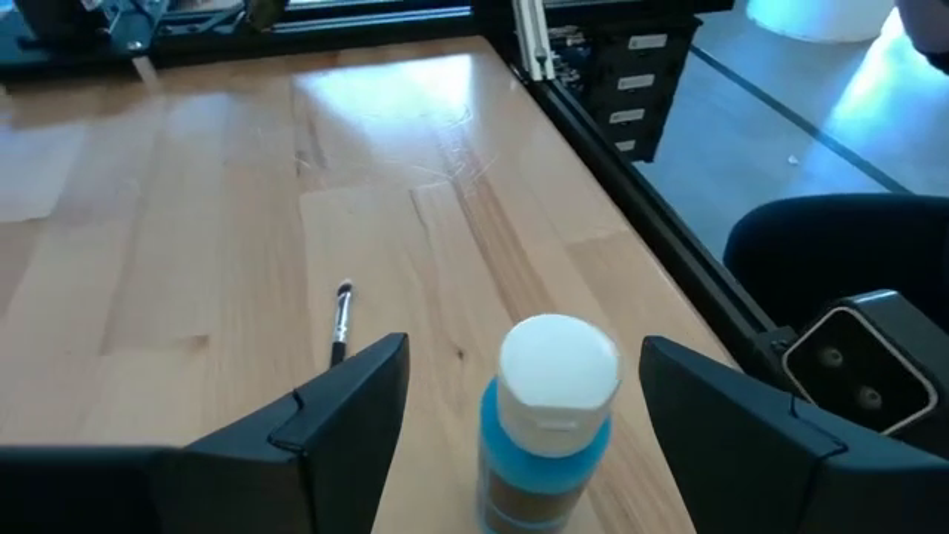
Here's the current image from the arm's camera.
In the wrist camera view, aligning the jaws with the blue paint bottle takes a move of 0.5 cm to the right and 0.2 cm down.
